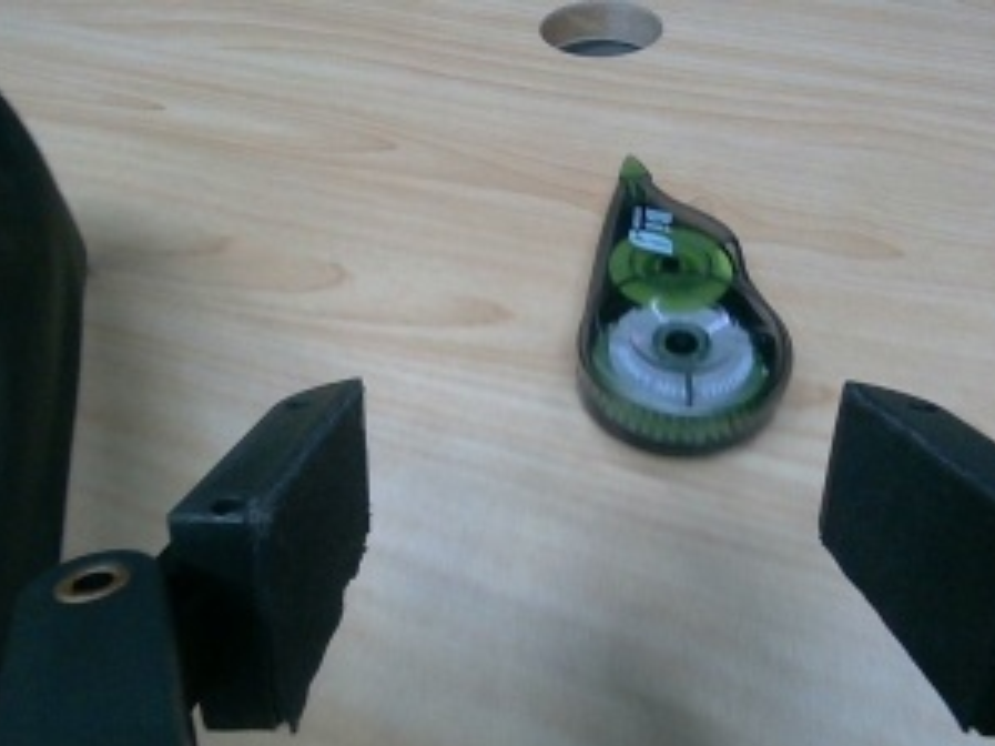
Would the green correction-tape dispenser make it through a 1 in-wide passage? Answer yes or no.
no
